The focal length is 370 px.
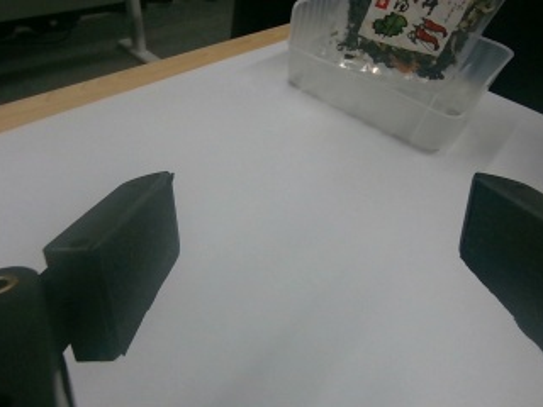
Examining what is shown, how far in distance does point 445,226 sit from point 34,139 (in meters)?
0.38

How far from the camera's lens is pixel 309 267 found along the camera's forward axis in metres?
0.28

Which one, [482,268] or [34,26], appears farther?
[34,26]

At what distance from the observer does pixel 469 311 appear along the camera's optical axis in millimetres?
261

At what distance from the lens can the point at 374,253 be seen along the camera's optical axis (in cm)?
29.0

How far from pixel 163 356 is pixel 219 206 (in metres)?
0.13

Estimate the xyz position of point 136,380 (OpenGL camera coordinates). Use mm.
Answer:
(-75, -99, -209)

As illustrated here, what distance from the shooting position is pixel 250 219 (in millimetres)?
303

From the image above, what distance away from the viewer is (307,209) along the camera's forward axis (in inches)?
12.47

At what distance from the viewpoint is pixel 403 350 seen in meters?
0.23

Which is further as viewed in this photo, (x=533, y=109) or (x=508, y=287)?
(x=533, y=109)

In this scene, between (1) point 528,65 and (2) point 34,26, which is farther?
(2) point 34,26

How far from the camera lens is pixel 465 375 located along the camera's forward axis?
0.745 feet

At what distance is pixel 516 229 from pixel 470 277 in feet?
0.77

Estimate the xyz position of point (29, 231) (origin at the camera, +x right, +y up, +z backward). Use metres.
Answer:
(-0.171, -0.020, -0.271)

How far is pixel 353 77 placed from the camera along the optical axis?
0.40 metres

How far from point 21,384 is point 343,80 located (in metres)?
0.41

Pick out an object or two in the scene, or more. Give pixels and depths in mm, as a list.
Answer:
- bag (408, 26): 375 mm
- tub (413, 102): 371 mm
